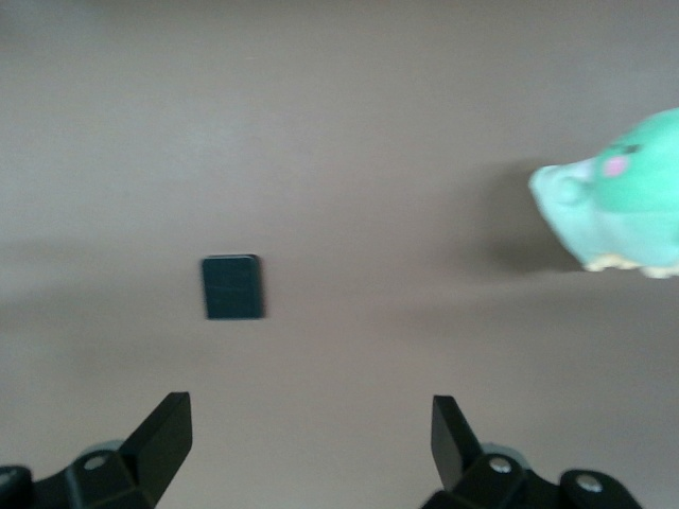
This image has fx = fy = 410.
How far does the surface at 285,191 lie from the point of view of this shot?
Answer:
I'd say 50.9 cm.
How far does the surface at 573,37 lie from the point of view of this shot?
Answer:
I'd say 44.8 cm.
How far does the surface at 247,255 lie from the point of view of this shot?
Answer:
I'd say 52.3 cm.
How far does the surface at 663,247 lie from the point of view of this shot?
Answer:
I'd say 32.9 cm.
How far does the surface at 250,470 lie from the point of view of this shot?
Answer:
I'd say 58.4 cm.
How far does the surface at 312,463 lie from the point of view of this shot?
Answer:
I'd say 57.3 cm.
